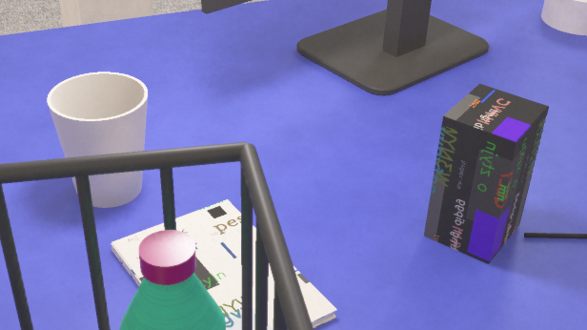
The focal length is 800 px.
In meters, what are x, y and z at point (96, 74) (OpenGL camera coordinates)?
(-0.188, 0.086, -0.762)

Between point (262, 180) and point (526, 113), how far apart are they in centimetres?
33.1

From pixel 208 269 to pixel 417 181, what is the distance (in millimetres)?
251

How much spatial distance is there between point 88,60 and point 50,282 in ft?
1.347

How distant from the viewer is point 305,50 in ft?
3.381

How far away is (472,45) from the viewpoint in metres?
1.058

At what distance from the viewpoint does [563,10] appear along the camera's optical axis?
111.3 cm

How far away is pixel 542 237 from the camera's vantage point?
2.443 ft

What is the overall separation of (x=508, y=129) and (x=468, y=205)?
8.1cm

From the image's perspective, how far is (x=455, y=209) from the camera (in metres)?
0.706

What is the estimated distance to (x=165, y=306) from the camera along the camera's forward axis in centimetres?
42.5

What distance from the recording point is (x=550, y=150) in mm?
871

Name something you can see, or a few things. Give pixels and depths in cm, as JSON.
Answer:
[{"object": "box", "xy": [483, 171], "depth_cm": 66.9}, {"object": "cup", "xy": [102, 133], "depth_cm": 70.2}]

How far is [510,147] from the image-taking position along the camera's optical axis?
644mm

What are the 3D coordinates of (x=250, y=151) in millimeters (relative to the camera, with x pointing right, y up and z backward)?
(-24, 8, -448)
